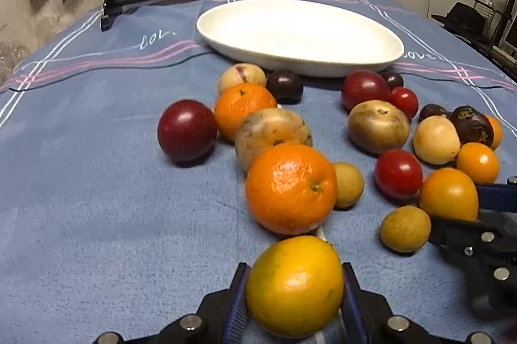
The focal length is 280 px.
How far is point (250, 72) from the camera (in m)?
0.202
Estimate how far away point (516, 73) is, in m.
0.785
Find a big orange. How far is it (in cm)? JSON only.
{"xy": [291, 188], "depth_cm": 12.5}
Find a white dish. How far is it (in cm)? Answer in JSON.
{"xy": [298, 37], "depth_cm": 33.2}
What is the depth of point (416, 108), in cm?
23.0
